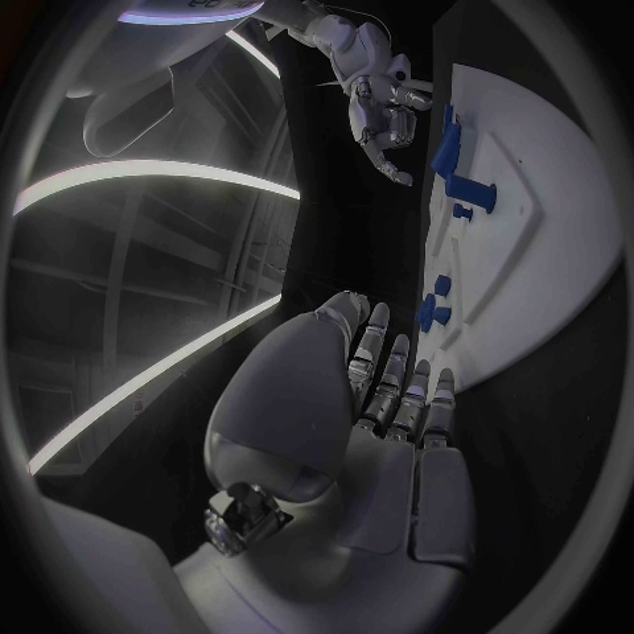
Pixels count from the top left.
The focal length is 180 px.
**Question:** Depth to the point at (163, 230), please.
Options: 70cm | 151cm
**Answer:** 151cm

